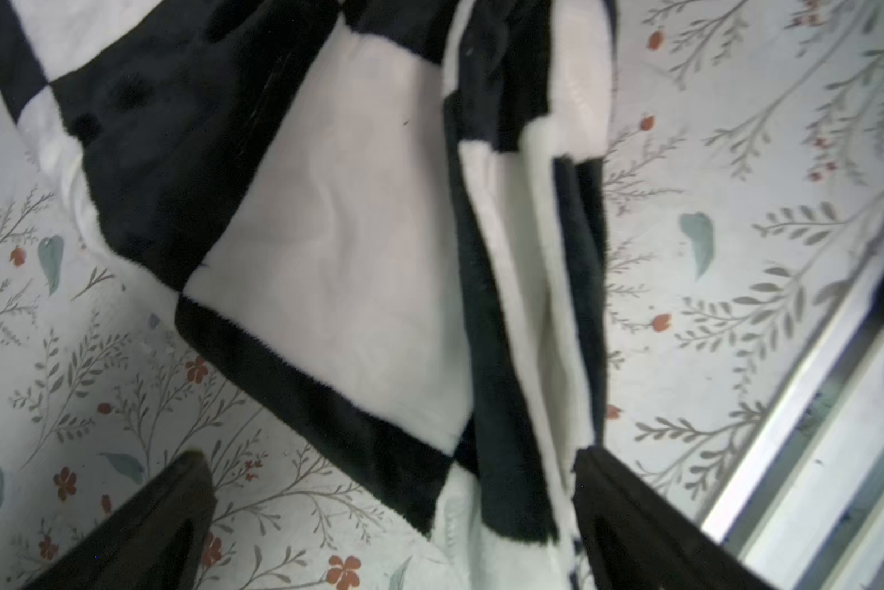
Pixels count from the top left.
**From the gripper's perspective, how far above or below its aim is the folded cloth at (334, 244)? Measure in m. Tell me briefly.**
Moving 0.004 meters up aligns it.

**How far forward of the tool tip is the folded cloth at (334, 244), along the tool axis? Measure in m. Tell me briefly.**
About 0.111 meters, forward only.

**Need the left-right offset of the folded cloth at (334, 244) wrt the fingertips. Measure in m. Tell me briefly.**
0.027 meters to the left, roughly.

